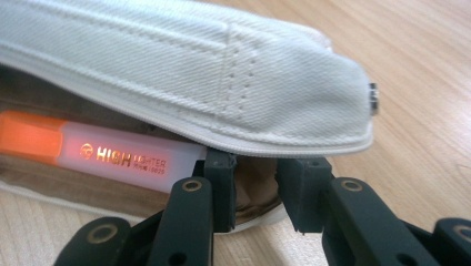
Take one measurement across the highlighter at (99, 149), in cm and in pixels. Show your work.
True size ≈ 2.4 cm
Opposite edges: (95, 174), (104, 127)
Apparent size = √((104 − 95)² + (174 − 127)²) = 48 px
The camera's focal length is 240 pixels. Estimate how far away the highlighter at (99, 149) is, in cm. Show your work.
Distance = focal length × true size / apparent size = 240 × 2.4 / 48 = 12.0 cm
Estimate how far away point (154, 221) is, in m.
0.07
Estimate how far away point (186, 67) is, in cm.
7.9
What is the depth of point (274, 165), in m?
0.12
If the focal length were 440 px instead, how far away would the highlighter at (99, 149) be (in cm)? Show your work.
Distance = focal length × true size / apparent size = 440 × 2.4 / 48 = 22.0 cm
